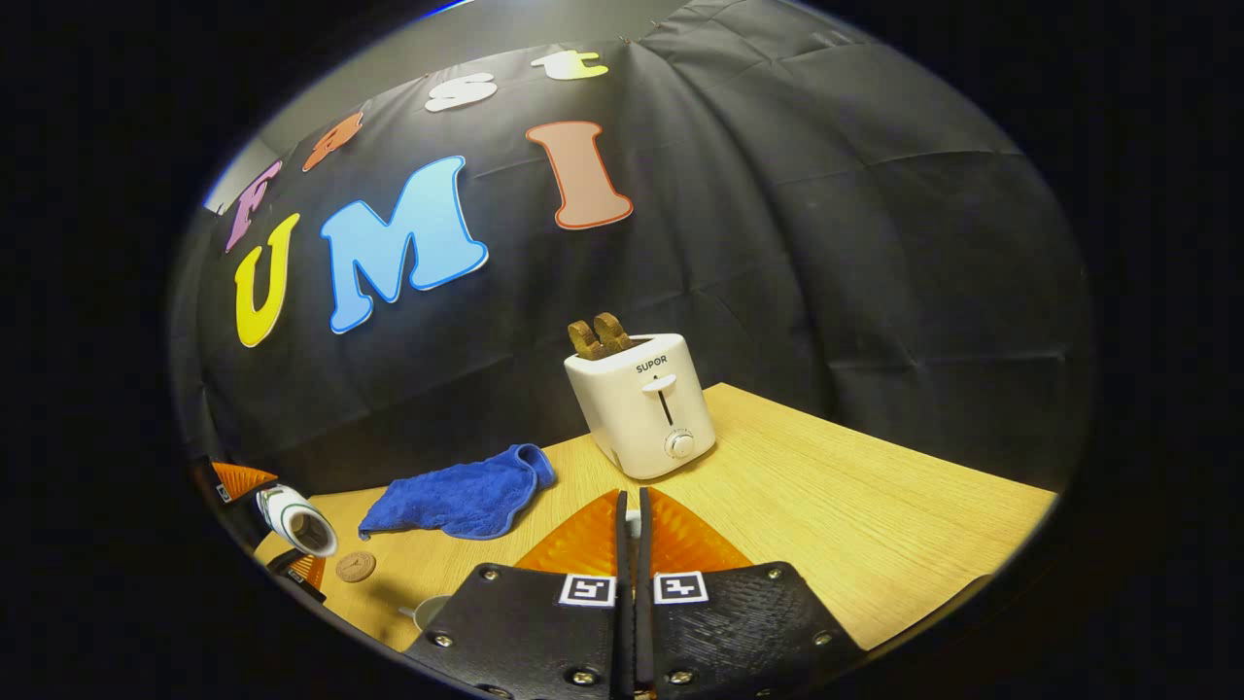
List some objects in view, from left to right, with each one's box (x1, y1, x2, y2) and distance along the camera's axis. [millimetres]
1. blue letter M: [321, 157, 488, 333], 425 mm
2. blue cloth: [359, 443, 556, 541], 335 mm
3. white toaster: [565, 333, 715, 479], 309 mm

